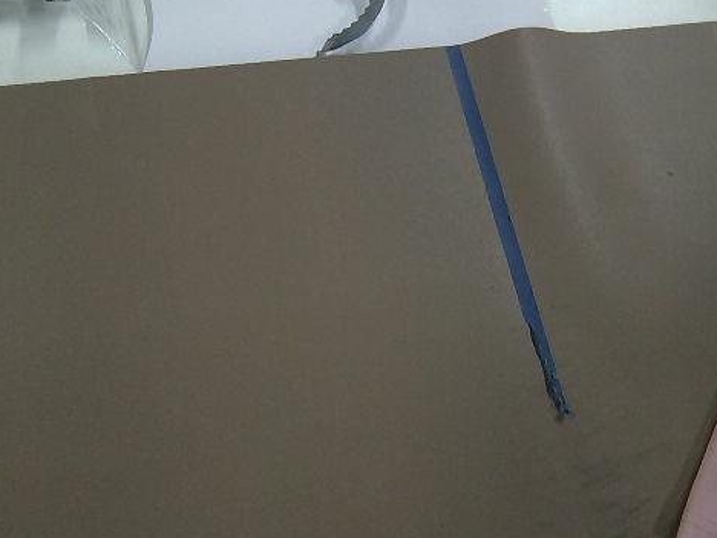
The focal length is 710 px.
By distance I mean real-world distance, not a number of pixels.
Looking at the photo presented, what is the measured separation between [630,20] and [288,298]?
0.446 meters

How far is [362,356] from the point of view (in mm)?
397

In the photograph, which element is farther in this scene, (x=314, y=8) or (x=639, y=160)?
(x=314, y=8)

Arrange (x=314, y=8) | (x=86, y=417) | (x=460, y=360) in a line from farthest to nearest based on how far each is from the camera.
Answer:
(x=314, y=8) > (x=460, y=360) > (x=86, y=417)

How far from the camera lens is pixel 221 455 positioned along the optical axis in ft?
1.214

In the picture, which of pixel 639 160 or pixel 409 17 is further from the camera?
pixel 409 17

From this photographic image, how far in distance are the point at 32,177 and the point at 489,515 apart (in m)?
0.318

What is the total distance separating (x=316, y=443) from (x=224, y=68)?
0.243 m

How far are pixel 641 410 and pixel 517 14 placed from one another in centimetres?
37.6

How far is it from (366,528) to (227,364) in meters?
0.114

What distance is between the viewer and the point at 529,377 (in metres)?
0.400

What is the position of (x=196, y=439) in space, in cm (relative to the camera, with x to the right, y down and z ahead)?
(-8.4, 8.9, 37.2)

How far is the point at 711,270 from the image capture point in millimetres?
438

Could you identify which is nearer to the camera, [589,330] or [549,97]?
[589,330]

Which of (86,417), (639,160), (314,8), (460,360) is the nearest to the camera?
(86,417)

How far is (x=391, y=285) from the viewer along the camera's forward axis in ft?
1.359

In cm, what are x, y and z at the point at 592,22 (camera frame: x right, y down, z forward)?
(21.0, -22.2, 63.9)

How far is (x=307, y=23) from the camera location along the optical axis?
0.596m

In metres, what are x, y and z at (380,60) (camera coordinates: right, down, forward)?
(0.015, -0.137, 0.473)

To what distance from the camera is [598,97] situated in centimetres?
47.9

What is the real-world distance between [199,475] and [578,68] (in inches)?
14.03

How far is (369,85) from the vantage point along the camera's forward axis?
0.465m

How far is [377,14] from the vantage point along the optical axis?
1.934 feet
